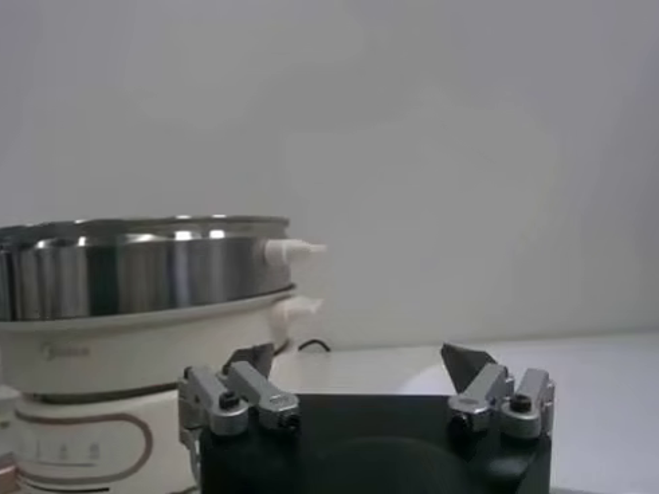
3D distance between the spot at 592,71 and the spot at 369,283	52 centimeters.
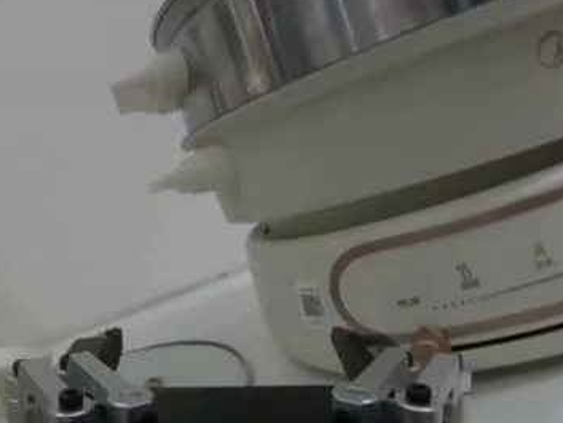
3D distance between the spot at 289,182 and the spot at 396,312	8 centimeters.
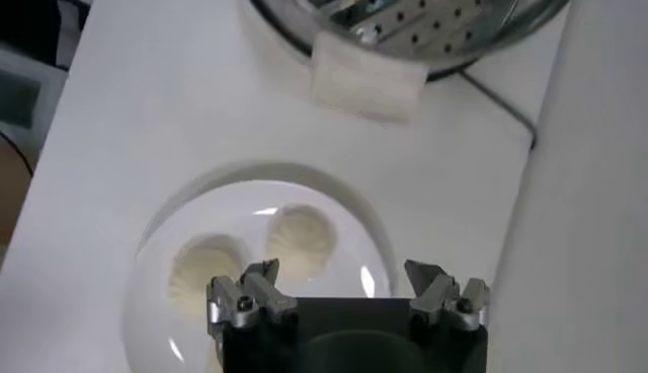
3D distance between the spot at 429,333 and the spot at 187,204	31 centimeters.
